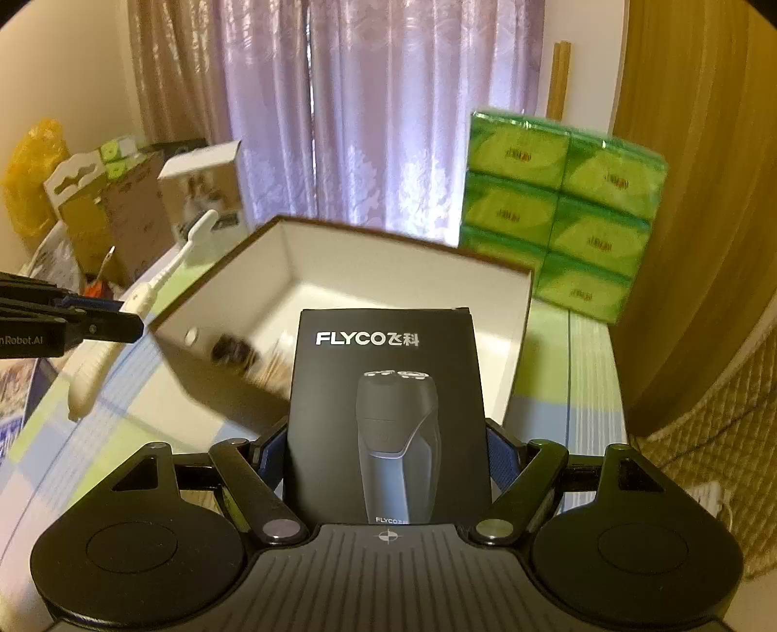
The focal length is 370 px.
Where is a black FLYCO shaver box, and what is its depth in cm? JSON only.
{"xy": [387, 430], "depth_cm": 11.6}
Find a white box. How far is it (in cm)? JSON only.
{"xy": [292, 266], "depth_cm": 51.8}
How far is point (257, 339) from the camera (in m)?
0.46
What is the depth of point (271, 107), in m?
1.21
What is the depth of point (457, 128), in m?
1.14
